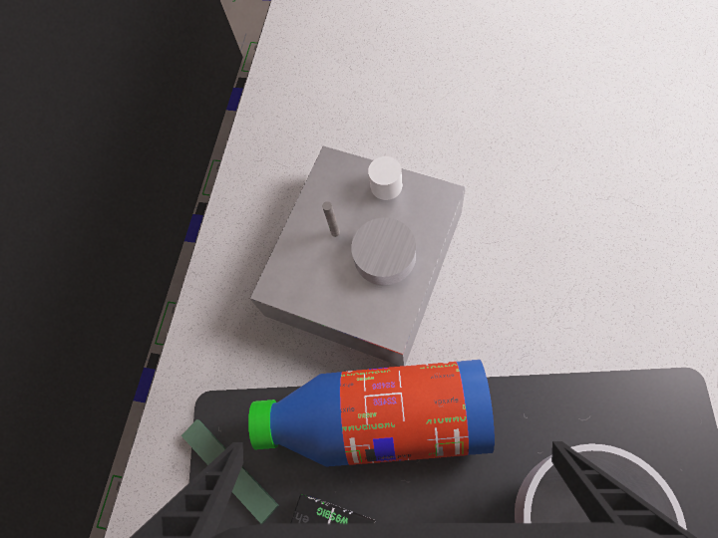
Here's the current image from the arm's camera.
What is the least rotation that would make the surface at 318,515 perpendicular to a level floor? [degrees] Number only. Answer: 90
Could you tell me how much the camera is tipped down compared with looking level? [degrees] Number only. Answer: 68
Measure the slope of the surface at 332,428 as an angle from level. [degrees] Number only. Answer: 19
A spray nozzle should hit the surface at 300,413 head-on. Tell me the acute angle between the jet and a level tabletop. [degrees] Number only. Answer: 61
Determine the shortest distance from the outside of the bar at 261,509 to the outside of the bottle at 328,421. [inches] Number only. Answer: 0.9
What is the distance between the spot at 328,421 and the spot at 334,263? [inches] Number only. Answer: 4.3
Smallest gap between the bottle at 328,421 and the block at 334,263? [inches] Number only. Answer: 0.2
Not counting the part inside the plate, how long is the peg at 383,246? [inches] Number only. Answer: 0.6
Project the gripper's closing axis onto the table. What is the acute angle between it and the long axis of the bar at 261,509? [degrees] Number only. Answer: 43
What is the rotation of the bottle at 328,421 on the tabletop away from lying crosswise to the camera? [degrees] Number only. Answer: 4
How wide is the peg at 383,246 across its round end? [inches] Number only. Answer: 1.7
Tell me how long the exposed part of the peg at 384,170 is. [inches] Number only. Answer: 0.8
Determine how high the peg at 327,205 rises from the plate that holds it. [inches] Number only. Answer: 1.6
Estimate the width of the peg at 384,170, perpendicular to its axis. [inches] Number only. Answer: 0.9
